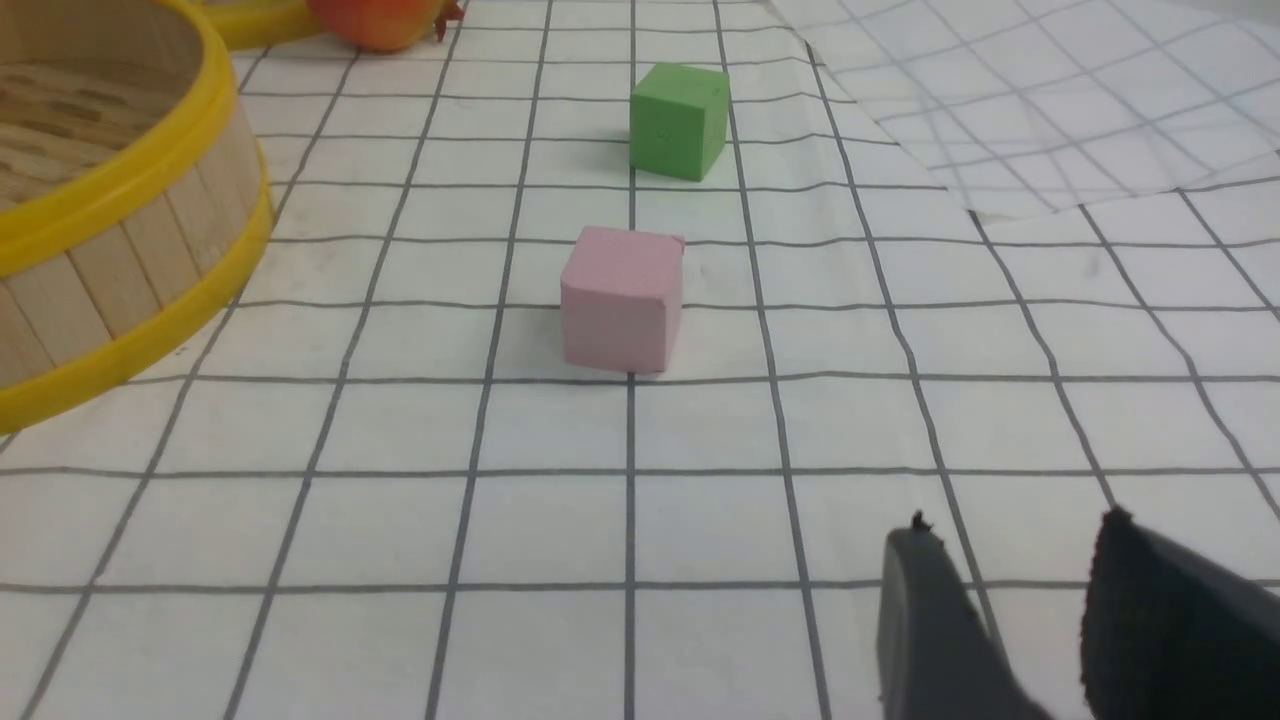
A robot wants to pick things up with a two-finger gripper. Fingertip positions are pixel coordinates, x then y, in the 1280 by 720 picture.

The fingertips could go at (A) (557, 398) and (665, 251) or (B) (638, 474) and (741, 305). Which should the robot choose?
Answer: A

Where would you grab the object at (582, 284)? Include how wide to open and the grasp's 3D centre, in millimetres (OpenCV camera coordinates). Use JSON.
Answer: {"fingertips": [[544, 308], [712, 332]], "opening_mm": 59, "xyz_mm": [-11, -19, 308]}

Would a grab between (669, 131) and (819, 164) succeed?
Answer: No

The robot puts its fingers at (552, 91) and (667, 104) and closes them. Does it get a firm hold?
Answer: No

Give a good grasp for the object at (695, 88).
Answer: [[621, 126], [741, 149]]

